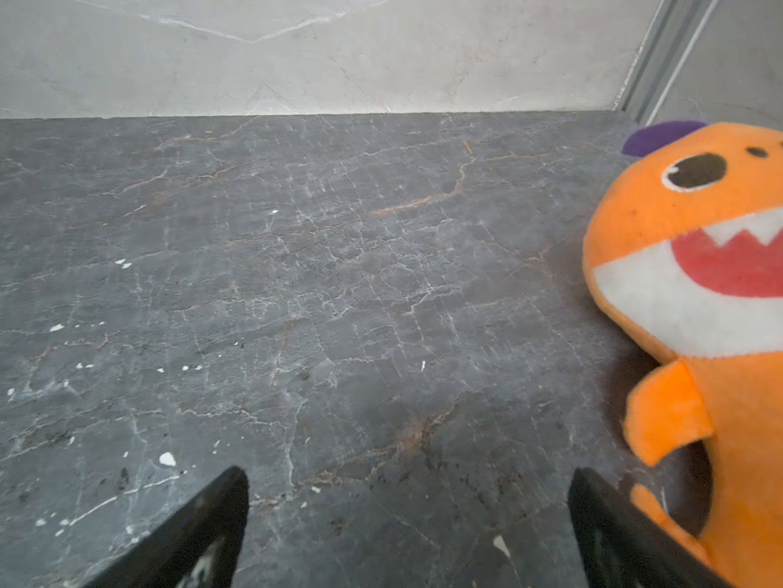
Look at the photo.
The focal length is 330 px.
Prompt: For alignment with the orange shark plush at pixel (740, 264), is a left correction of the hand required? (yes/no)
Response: No.

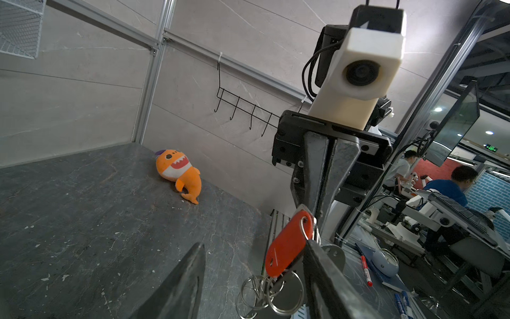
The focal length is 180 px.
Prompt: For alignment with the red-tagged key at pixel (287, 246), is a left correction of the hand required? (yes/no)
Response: No.

